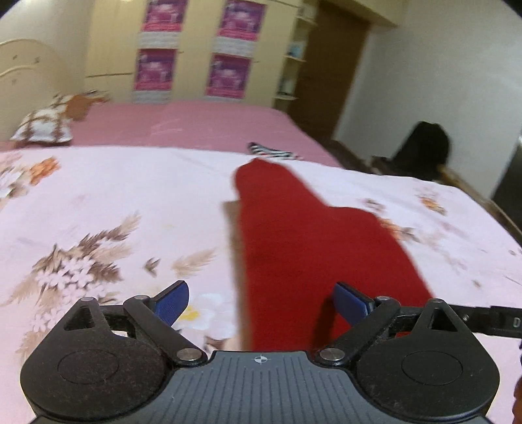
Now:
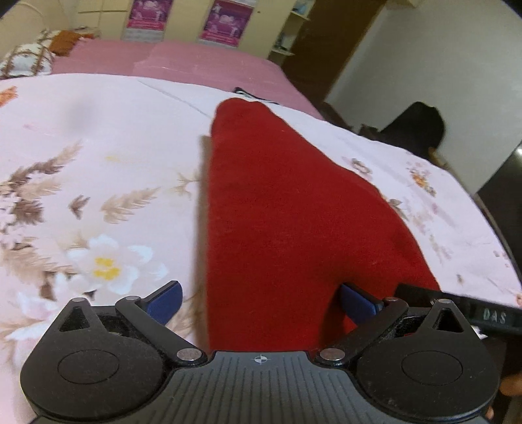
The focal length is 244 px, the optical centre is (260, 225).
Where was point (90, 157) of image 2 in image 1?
[151, 226]
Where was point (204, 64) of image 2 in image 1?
[216, 122]
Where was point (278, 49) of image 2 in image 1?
[281, 95]
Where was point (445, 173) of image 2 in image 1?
[454, 189]
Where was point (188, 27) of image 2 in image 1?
[193, 85]
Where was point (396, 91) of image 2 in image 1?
[398, 115]
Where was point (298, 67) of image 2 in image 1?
[302, 110]
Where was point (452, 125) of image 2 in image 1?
[457, 137]
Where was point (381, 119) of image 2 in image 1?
[389, 146]
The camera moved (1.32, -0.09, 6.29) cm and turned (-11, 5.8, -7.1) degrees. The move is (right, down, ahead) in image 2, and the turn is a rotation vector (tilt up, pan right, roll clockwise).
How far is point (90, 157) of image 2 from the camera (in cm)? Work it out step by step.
Match in image 1: (151, 226)
Lens distortion: too large to triangulate
Depth by eye ≈ 19.2 cm
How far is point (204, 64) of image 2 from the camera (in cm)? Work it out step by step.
Match in image 1: (216, 122)
Lens distortion: too large to triangulate
Depth by eye ≈ 107.2 cm
